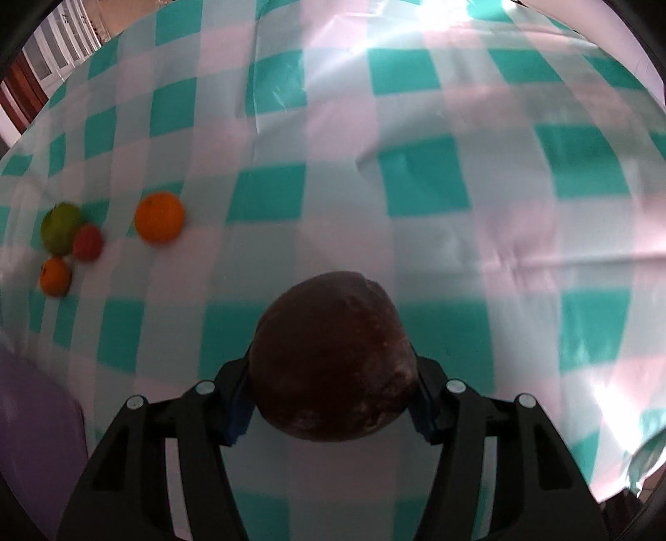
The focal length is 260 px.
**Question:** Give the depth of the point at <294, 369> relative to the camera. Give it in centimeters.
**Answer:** 6.8

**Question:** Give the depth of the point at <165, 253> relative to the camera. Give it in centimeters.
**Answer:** 15.4

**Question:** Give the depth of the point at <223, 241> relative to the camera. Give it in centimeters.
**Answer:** 15.3

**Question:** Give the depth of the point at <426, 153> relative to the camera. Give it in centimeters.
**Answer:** 15.3

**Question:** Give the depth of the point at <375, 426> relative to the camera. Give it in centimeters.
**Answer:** 7.0

